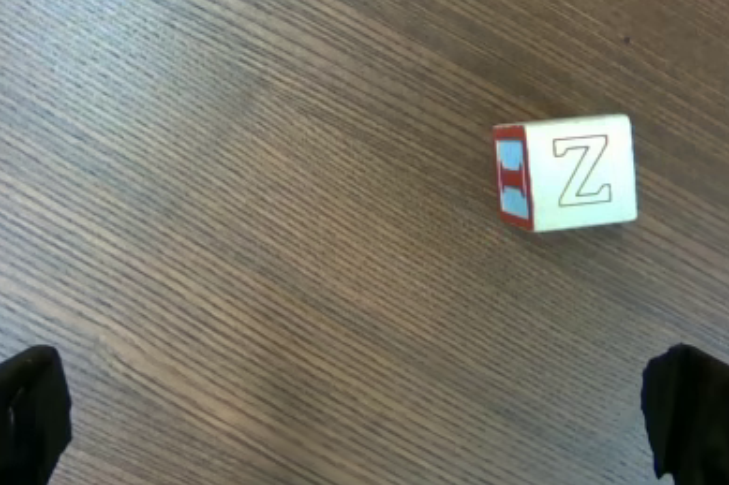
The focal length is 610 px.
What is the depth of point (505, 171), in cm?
18.2
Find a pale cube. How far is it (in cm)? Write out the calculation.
Pixel: (563, 156)
Edge pixels: (497, 179), (633, 167)
Span in pixels = √((633 - 497)² + (179 - 167)²) = 137 px
Physical span ≈ 3.8 cm
Depth = focal length × physical span / span in pixels = 610 × 3.8 / 137 = 16.9 cm
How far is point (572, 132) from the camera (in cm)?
16.5
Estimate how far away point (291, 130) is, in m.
0.188
